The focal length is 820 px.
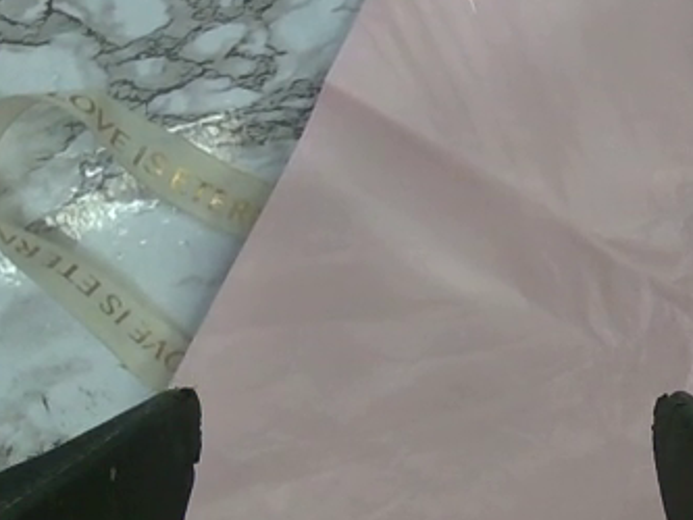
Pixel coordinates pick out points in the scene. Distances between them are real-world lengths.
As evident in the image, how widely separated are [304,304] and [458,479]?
10.4cm

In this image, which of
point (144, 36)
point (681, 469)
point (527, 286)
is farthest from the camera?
point (527, 286)

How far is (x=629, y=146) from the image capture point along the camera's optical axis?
14.02 inches

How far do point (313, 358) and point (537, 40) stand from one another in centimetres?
16.5

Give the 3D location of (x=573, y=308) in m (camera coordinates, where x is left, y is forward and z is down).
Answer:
(-0.102, 0.356, 0.022)

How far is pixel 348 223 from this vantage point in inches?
13.28

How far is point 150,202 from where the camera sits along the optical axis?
1.101 ft

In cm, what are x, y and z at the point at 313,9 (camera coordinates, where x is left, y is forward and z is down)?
(1.2, 33.7, -10.0)

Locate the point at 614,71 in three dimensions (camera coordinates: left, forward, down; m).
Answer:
(-0.118, 0.352, -0.083)

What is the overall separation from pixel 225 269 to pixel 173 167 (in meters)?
0.045

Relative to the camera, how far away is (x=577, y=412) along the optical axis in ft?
1.186

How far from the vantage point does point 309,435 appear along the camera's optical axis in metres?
0.341

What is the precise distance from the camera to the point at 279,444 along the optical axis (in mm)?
340

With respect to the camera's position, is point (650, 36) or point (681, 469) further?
point (650, 36)

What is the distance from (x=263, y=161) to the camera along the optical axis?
340 mm

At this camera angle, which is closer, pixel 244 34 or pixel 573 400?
pixel 244 34

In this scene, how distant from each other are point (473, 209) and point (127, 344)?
0.497 feet

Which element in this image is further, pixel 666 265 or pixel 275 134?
pixel 666 265

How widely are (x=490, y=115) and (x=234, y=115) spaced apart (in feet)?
0.346

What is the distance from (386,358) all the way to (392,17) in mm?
141

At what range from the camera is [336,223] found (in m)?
0.336

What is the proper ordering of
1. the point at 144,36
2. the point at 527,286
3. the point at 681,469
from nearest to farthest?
the point at 681,469 < the point at 144,36 < the point at 527,286

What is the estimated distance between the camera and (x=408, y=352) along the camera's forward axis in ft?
1.133
